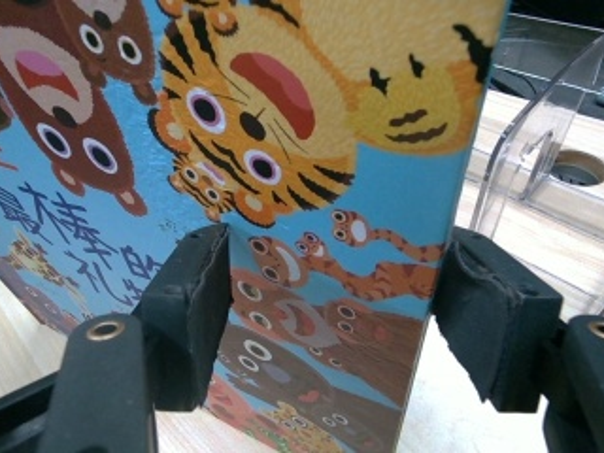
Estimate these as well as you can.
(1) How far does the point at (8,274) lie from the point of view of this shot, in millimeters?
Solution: 261 mm
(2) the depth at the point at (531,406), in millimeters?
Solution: 74 mm
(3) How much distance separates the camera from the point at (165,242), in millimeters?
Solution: 130 mm
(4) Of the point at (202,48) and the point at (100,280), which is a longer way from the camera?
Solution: the point at (100,280)
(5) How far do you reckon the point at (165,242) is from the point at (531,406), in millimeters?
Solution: 105 mm
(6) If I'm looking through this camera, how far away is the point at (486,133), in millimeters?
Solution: 403 mm
